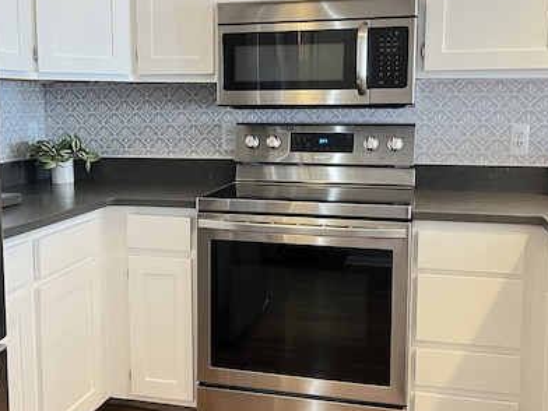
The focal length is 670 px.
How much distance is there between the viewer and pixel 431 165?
2820 mm

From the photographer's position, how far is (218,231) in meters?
2.44

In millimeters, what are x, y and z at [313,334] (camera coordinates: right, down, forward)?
(140, 460, 2437)

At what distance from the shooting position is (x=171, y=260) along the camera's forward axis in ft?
8.33

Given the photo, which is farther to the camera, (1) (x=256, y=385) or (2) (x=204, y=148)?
(2) (x=204, y=148)

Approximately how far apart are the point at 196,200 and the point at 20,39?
862 mm

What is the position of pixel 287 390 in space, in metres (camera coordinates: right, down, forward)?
(0.05, 0.67, 2.47)

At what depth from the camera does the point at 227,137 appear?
2.97m

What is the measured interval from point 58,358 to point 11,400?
28cm

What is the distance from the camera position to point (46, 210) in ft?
7.35

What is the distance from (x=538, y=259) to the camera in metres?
2.24

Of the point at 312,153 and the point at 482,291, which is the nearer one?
the point at 482,291

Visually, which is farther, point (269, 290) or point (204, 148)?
point (204, 148)

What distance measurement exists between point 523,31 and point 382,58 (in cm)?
49

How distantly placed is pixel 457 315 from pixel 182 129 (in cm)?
143

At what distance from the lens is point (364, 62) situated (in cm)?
241

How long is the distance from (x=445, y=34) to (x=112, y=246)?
1.46 meters

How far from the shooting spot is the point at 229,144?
2975 mm

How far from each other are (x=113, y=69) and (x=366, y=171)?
1.10 metres

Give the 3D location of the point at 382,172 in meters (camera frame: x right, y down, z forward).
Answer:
(0.43, -0.13, 2.75)

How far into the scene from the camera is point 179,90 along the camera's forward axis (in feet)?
9.85
